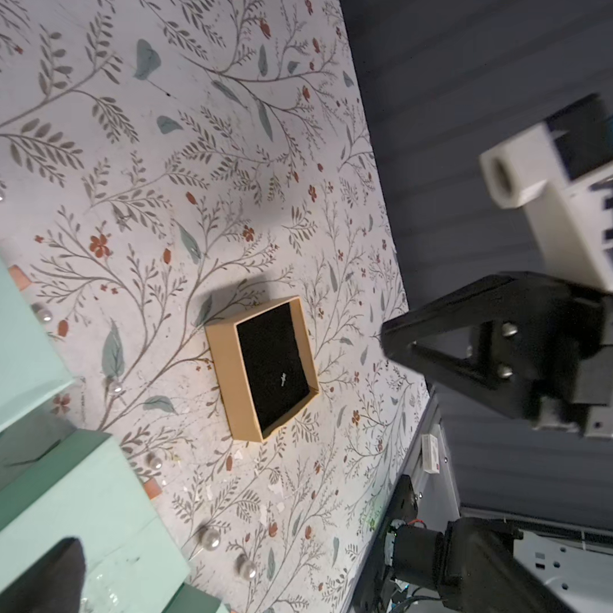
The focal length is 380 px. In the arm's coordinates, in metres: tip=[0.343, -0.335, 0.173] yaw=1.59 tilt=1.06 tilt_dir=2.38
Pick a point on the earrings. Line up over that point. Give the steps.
Earrings: pixel (209, 538)
Spot straight below the gripper: (59, 498)
Error right in the picture ~ 0.118 m
Error up in the picture ~ -0.044 m
Picture right, in the arm's axes = (cos(yaw), sin(yaw)) = (cos(1.59), sin(1.59)) = (-0.019, 1.000)
Picture up, in the arm's axes = (-sin(yaw), cos(yaw)) = (-1.000, -0.019)
Move = error right * picture right + error up * picture up = 0.118 * (-0.019, 1.000) + (-0.044) * (-1.000, -0.019) = (0.042, 0.119) m
Goal = tip + move = (0.343, -0.335) + (0.042, 0.119) = (0.385, -0.216) m
Length of the move = sqrt(0.042**2 + 0.119**2) = 0.126 m
Lined up already (within 0.02 m)? 0.126 >= 0.02, so no
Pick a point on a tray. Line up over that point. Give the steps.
Tray: pixel (221, 375)
Spot straight below the gripper: (59, 498)
Error right in the picture ~ 0.122 m
Error up in the picture ~ 0.062 m
Picture right, in the arm's axes = (cos(yaw), sin(yaw)) = (cos(1.59), sin(1.59)) = (-0.019, 1.000)
Picture up, in the arm's axes = (-sin(yaw), cos(yaw)) = (-1.000, -0.019)
Move = error right * picture right + error up * picture up = 0.122 * (-0.019, 1.000) + 0.062 * (-1.000, -0.019) = (-0.064, 0.121) m
Goal = tip + move = (0.343, -0.335) + (-0.064, 0.121) = (0.279, -0.214) m
Length of the move = sqrt((-0.064)**2 + 0.121**2) = 0.137 m
Lined up already (within 0.02 m)? 0.137 >= 0.02, so no
